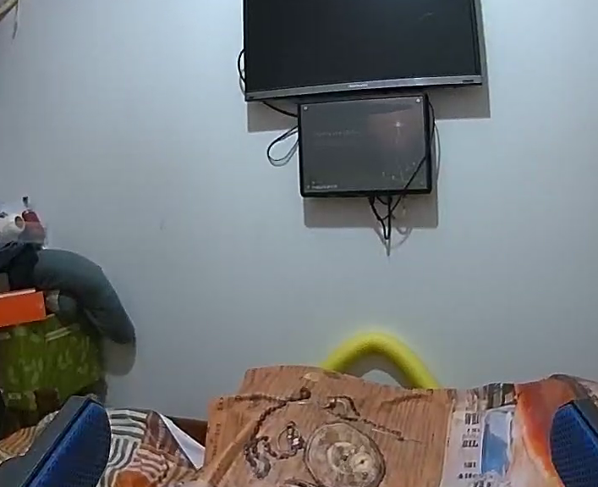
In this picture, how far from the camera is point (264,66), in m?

1.571m

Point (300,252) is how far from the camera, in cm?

166.9cm

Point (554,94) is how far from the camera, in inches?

54.6in

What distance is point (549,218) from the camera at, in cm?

142.7cm

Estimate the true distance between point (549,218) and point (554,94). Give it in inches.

14.8in

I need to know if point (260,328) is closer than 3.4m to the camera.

yes

